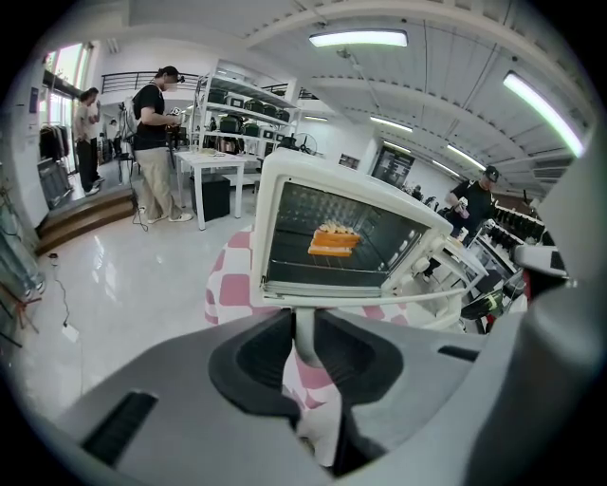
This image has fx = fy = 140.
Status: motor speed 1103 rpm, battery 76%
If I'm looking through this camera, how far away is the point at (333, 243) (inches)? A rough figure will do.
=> Roughly 12 inches.
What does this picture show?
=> It shows a gripper at a white toaster oven with food inside, in a bright workspace with people in the background.
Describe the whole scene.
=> A gripper is in front of a white toaster oven with orange-brown food inside, set on a pink and white checked cloth. Around it is a bright room with a shiny pale floor, white tables, shelves and long ceiling lights. A few people are standing in the background on both sides.
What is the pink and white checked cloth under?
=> The checked cloth is under the white toaster oven.
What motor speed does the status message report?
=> The reported motor speed is 1103 rpm.
